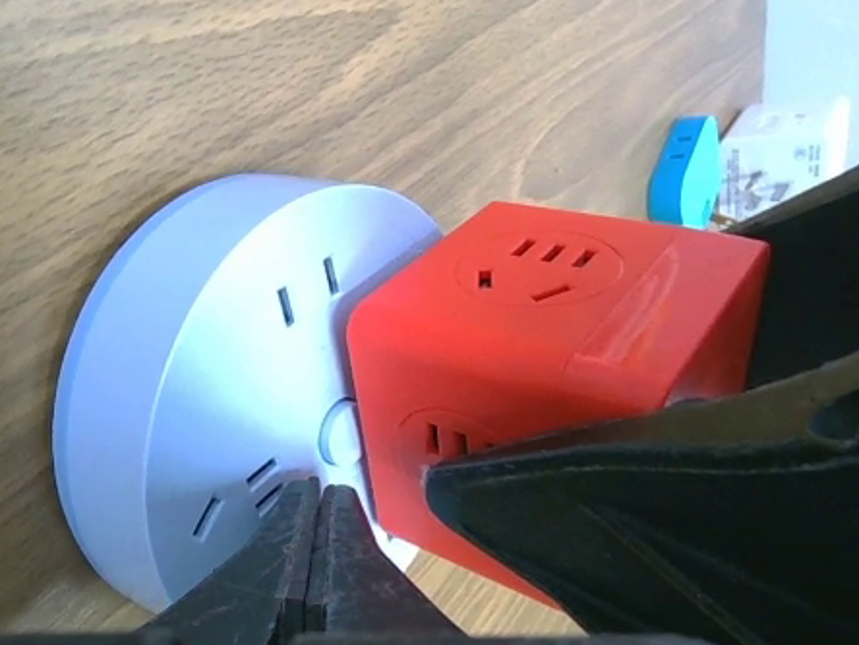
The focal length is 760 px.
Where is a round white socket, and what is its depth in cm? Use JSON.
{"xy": [209, 403], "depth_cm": 12.6}
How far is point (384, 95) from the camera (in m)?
0.201
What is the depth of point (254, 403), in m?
0.134
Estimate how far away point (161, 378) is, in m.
0.119
